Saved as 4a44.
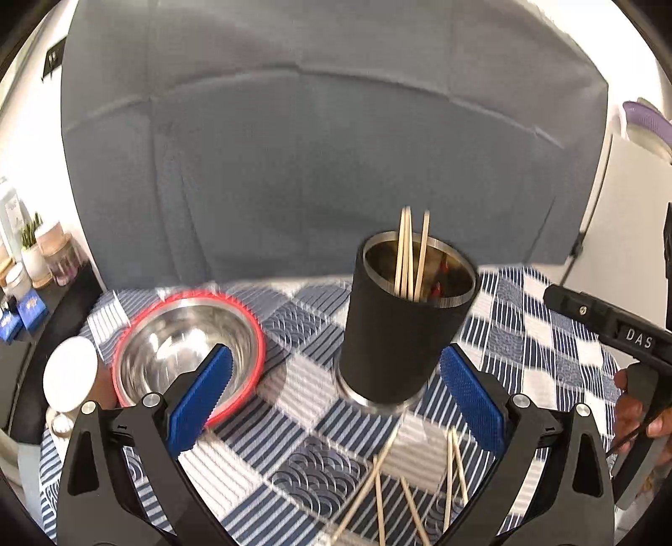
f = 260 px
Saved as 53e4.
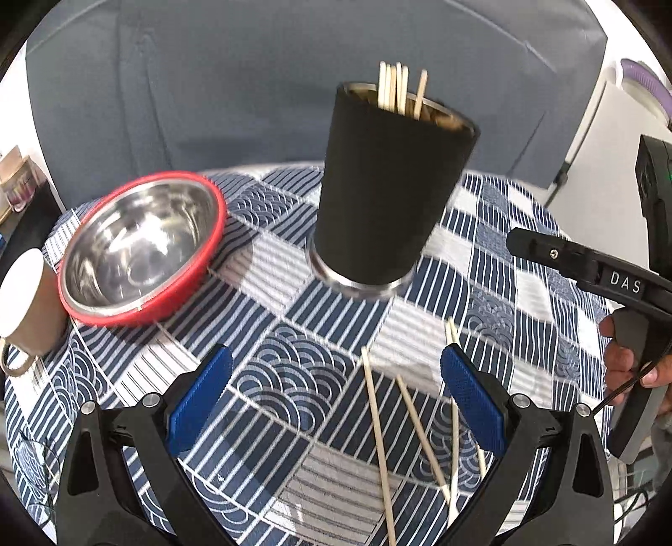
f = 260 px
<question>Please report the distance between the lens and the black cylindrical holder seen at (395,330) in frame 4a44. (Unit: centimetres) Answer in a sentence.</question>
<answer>It's roughly 18.5 centimeters from the lens.</answer>
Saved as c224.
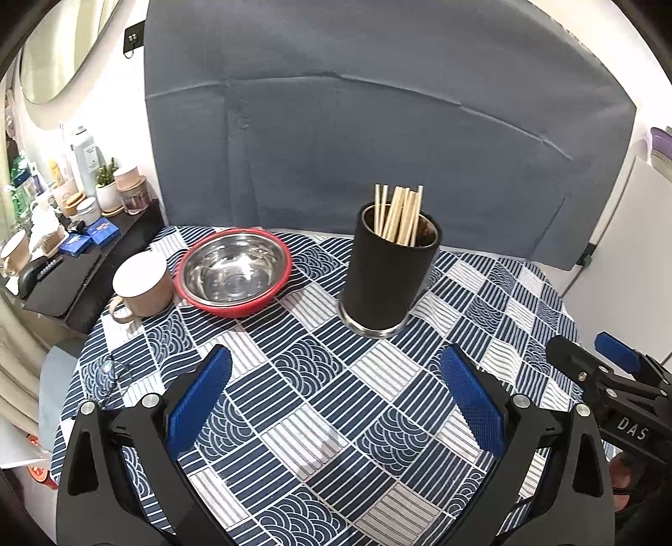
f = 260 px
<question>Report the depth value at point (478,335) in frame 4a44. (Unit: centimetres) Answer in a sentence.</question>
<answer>I'd estimate 35.4 centimeters.</answer>
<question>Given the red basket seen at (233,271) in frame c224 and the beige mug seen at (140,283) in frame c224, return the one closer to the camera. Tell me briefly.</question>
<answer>The beige mug, by the look of it.</answer>
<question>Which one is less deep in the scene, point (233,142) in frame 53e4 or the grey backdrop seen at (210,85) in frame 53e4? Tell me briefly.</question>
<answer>Closer: the grey backdrop seen at (210,85) in frame 53e4</answer>
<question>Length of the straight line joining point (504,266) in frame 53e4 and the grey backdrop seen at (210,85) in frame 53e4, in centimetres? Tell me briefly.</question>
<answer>~45.1 centimeters</answer>
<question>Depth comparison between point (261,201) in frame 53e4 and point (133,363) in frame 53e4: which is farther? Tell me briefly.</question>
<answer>point (261,201) in frame 53e4</answer>
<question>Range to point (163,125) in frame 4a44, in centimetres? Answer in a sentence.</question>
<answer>The camera is 23.5 centimeters from point (163,125) in frame 4a44.</answer>
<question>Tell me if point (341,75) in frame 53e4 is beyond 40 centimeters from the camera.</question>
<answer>no</answer>
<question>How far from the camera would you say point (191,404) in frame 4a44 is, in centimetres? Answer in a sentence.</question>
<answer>It's 6.8 centimeters away.</answer>
